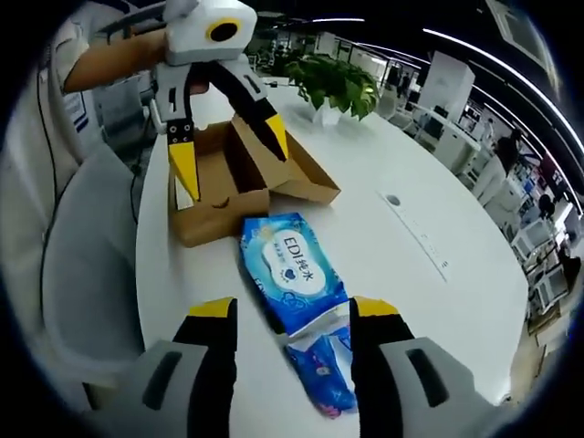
| distance to the brown cardboard shoe box located at 228,182 minus distance to the smaller blue patterned pack located at 327,374 | 25 cm. |
| lens-to-white table located at 411,192 distance | 50 cm. |
| the potted plant located at 333,82 depth value | 53 cm. |
